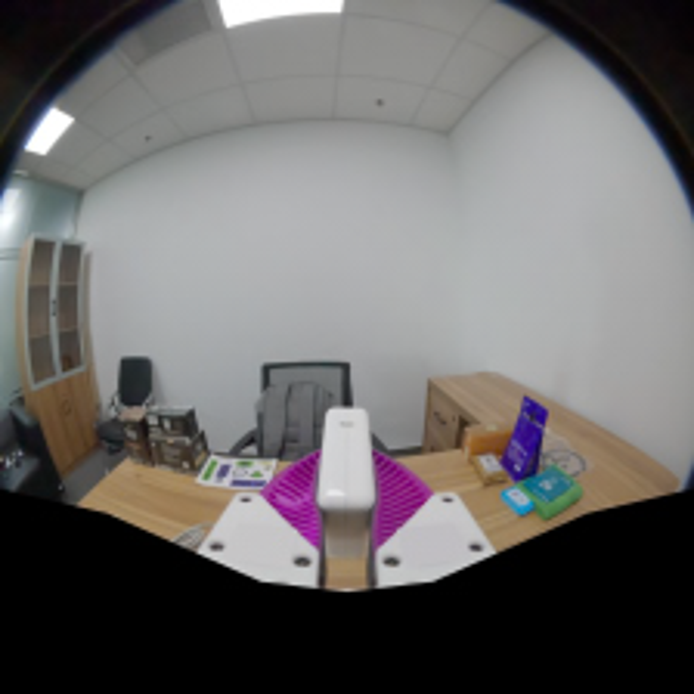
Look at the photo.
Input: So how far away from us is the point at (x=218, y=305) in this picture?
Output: 160.7 cm, roughly.
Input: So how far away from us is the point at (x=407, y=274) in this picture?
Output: 170.1 cm, roughly.
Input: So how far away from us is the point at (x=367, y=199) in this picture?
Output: 160.6 cm, roughly.
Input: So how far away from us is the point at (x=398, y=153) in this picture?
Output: 157.2 cm, roughly.
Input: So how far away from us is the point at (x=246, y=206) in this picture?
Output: 153.3 cm, roughly.
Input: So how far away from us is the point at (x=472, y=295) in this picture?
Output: 167.6 cm, roughly.
